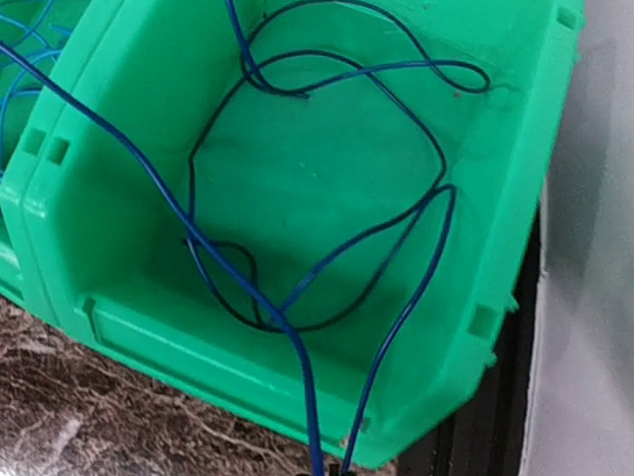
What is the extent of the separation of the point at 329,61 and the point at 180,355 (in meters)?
0.131

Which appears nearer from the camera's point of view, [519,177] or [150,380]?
[519,177]

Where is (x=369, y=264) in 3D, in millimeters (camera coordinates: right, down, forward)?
(20, 10, 178)

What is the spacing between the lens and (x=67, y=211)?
11.1 centimetres

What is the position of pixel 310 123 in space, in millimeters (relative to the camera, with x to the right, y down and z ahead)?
(-3, -46, 185)

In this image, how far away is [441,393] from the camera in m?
0.101

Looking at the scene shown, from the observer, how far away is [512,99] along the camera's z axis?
125mm

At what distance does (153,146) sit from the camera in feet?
0.479

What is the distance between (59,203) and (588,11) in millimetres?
228

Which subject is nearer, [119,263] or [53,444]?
[119,263]

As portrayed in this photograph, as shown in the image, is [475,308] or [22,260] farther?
[22,260]

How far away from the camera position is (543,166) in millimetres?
105

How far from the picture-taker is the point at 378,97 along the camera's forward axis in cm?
18.6

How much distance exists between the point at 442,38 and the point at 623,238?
11.0cm

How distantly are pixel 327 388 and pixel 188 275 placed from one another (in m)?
0.073

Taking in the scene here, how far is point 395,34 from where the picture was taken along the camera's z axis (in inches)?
7.38

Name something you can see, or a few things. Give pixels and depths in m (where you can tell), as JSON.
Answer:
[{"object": "blue cable", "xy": [309, 405]}, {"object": "green bin", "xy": [512, 132], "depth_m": 0.112}, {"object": "black cable", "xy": [192, 174]}]

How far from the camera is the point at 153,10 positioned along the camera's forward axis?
11.0cm
